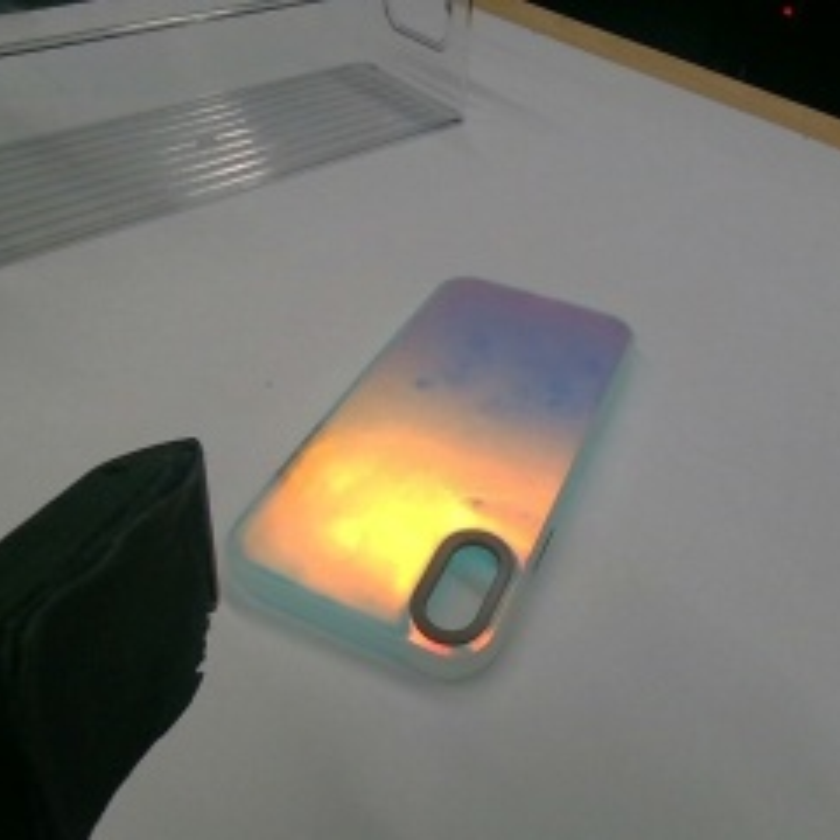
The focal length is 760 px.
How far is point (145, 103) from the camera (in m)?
0.379
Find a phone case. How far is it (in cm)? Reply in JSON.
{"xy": [390, 533], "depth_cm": 20.0}
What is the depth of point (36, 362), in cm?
24.4
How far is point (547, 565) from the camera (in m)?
0.202
